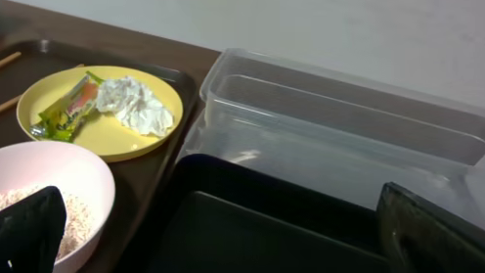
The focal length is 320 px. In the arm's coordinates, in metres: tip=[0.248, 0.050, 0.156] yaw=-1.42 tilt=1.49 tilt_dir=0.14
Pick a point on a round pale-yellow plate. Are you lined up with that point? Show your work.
Round pale-yellow plate: at (105, 137)
Where the gripper would land if lowered straight down: below the picture
Gap right in the picture ≈ -0.102 m
Gap up in the picture ≈ 0.218 m
Picture right, in the arm's axes = (cos(yaw), sin(yaw)) = (cos(-1.42), sin(-1.42)) = (0.150, -0.989)
Picture up, in the arm's axes = (-sin(yaw), cos(yaw)) = (0.989, 0.150)
Move = gap right × picture right + gap up × picture up = -0.102 × (0.150, -0.989) + 0.218 × (0.989, 0.150) = (0.200, 0.134) m
Target = tip + move = (0.248, 0.050) + (0.200, 0.134) = (0.448, 0.184) m
Length of the move = √(0.200² + 0.134²) = 0.241 m
Lined up (within 0.02 m)? 0.241 ≥ 0.02, so no
